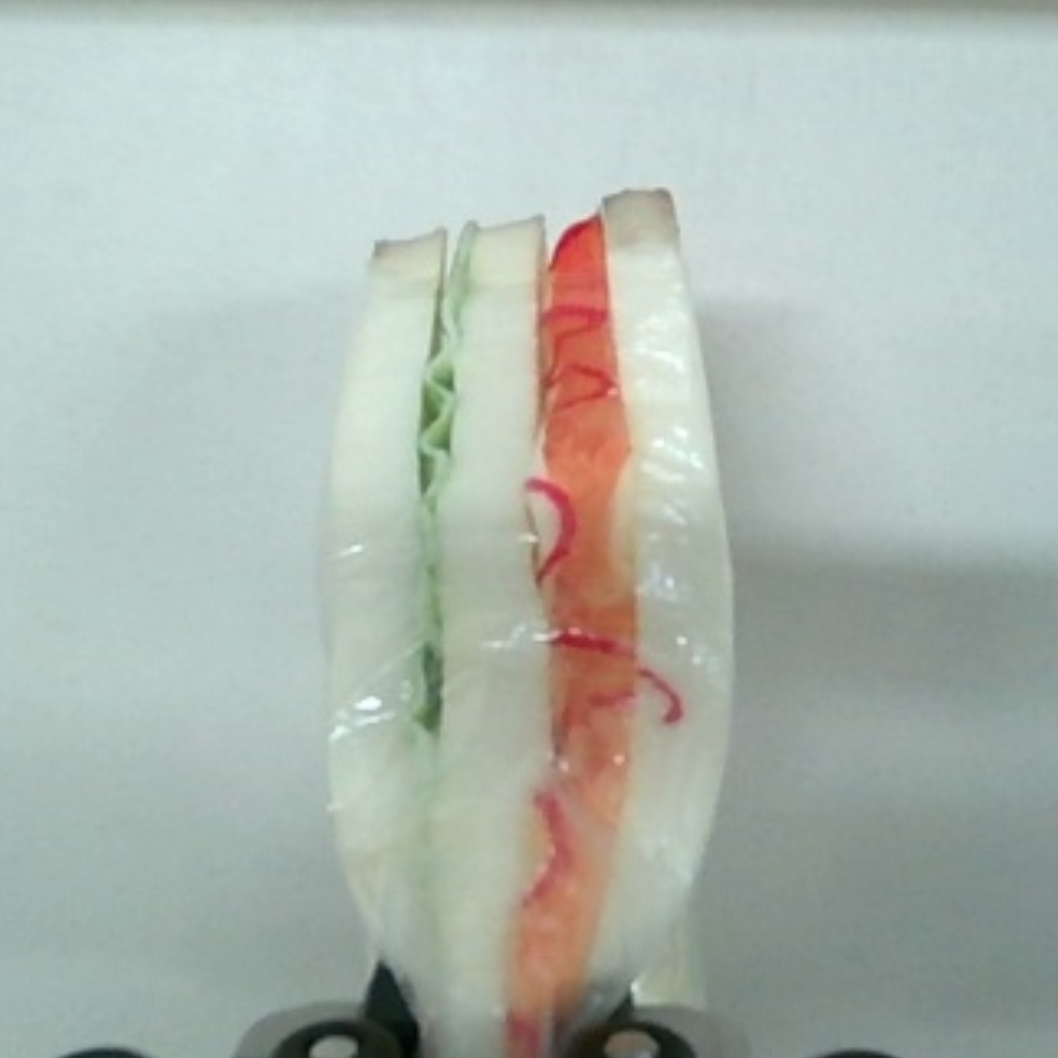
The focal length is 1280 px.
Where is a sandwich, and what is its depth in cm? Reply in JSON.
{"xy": [527, 691], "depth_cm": 13.5}
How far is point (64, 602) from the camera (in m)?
0.28
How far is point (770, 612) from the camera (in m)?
0.28
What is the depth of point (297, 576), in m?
0.28
